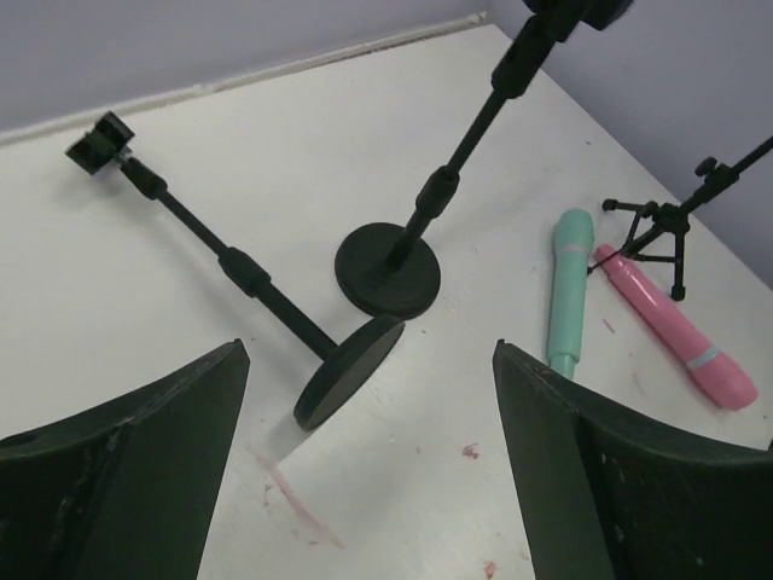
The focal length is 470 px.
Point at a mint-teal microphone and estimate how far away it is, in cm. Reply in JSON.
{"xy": [573, 235], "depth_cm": 55.4}
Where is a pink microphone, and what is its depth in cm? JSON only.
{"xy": [718, 375], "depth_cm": 52.2}
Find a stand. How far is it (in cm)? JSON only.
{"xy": [350, 361], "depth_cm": 30.8}
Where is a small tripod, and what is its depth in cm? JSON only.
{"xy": [669, 218], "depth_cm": 53.6}
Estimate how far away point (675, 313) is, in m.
0.550
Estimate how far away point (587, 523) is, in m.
0.082
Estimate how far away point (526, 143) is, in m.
0.673
